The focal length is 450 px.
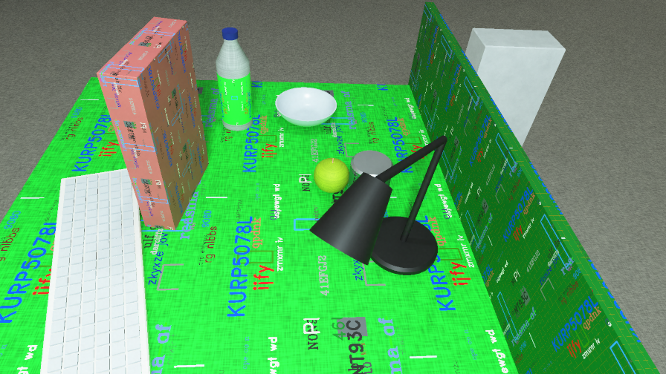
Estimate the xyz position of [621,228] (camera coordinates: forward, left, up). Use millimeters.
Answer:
(2198, -1408, -202)

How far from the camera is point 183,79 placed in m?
0.725

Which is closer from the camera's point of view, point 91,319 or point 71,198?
point 91,319

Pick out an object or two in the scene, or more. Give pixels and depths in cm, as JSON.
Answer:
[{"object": "bottle", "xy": [234, 83], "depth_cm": 91.4}, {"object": "bowl", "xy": [305, 106], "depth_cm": 107.5}, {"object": "keyboard", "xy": [97, 280], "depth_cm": 67.2}, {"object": "box", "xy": [157, 119], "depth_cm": 65.0}]

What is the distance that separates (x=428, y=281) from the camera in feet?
2.411

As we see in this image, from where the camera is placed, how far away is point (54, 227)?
29.98 inches

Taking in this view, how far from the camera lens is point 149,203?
28.96 inches

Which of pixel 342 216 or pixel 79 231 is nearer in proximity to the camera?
pixel 342 216

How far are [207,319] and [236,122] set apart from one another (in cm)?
46.5

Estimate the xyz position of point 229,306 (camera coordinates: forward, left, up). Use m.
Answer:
(0.675, 0.156, -0.180)

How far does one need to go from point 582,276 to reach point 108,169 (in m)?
0.818

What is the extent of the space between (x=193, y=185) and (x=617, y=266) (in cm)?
197.3

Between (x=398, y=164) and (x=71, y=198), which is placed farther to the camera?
(x=71, y=198)

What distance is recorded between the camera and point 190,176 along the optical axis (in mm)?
813

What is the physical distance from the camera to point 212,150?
3.084 ft

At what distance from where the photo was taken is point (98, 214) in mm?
771

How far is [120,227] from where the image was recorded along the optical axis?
0.750 m

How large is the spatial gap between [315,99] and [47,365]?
740mm
